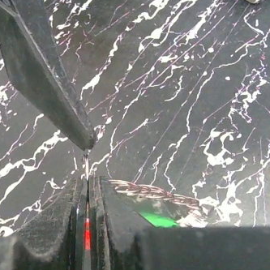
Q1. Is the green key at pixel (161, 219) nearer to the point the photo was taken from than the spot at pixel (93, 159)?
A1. yes

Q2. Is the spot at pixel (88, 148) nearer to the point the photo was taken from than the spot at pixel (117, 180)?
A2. yes

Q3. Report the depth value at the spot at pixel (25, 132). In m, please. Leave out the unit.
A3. 0.41

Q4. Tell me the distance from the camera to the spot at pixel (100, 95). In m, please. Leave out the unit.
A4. 0.42

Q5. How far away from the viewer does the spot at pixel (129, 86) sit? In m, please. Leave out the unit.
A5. 0.41

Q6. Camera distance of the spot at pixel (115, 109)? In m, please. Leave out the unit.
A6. 0.40

